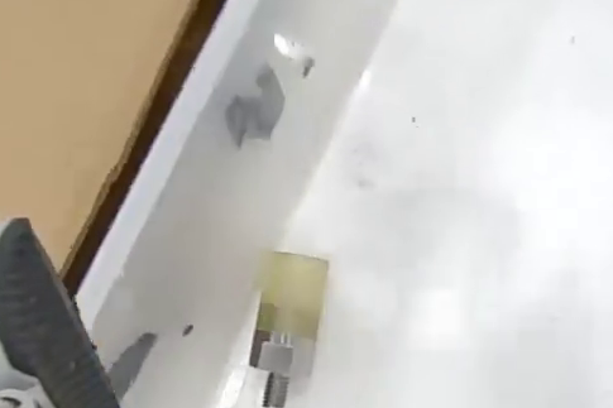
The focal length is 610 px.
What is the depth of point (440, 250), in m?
0.24
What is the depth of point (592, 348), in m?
0.23
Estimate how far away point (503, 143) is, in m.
0.25
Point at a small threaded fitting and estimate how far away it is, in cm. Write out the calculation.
Location: (283, 325)
Edge pixels: (276, 407), (296, 254)
Size in pixels = sqrt((296 - 276)^2 + (407 - 254)^2) = 154 px
True size ≈ 5.8 cm
Depth = focal length * true size / size in pixels = 610 * 5.8 / 154 = 23.0 cm
